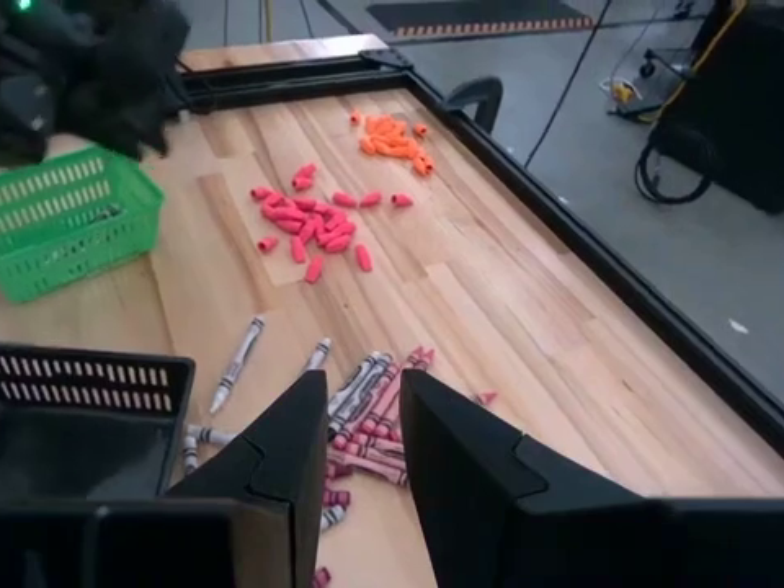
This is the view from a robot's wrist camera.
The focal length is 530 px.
Ignoring left-right and up-down, how far ahead of the fingers along the gripper's axis is the grey crayon at column 236, row 366 in cm? -> 25.4
Gripper-frame vertical error to the black basket at column 40, row 423 in cm? -> 14.8 down
How far forward is the black basket at column 40, row 423, measured from the fingertips along where the gripper points in cm? -> 20.6
What's the horizontal offset of the black basket at column 40, row 423 from the tool tip in this view in cm? -> 20.0 left
how far left-right is the grey crayon at column 236, row 366 relative to the hand
In cm, please. -> 7.4 left
